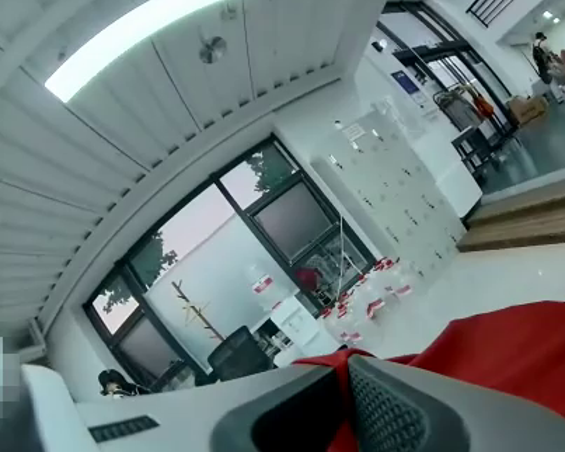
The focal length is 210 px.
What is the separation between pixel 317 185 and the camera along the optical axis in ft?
8.532

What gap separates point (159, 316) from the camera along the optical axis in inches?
99.39

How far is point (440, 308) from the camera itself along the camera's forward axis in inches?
50.68

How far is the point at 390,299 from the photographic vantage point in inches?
72.88

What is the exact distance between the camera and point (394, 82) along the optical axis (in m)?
2.609

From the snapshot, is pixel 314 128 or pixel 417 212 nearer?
pixel 417 212

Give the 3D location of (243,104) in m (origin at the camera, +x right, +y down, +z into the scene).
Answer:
(-0.513, -1.419, 2.476)

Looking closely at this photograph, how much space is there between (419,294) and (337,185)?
52.81 inches

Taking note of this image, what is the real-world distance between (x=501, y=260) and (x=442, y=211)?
0.815m

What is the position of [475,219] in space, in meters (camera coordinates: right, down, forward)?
(1.973, -0.134, 1.630)

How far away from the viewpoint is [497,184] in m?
1.633

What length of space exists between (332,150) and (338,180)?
0.940ft

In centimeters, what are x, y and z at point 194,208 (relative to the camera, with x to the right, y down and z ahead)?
(-110.1, -22.7, 273.3)

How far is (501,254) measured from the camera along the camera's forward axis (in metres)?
1.141

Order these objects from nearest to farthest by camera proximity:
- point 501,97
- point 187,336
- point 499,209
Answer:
point 499,209
point 187,336
point 501,97

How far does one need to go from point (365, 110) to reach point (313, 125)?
29.24 inches

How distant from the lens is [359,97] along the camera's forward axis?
2.563m

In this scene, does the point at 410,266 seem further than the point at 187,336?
No

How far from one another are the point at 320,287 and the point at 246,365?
1.276 m

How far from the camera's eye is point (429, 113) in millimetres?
2488

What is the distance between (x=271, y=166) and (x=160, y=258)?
180.4cm

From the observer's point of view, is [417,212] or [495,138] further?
[495,138]

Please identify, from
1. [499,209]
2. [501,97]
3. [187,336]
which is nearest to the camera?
[499,209]
